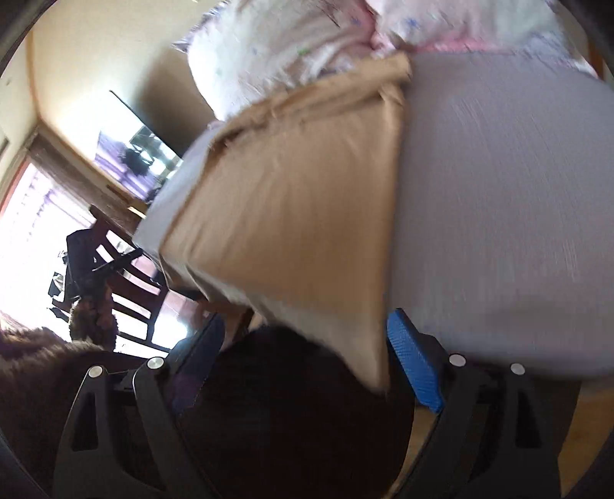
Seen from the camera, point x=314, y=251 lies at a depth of 24 cm.
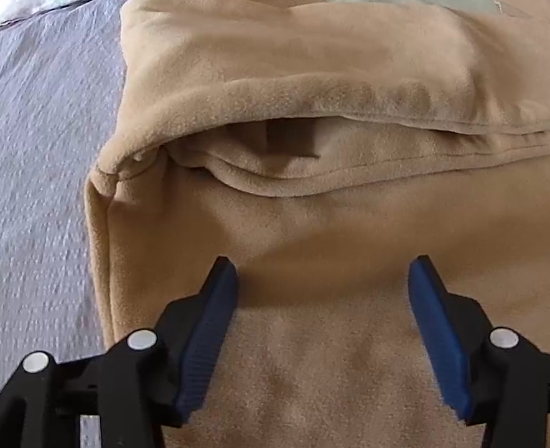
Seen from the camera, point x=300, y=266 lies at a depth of 13 cm.
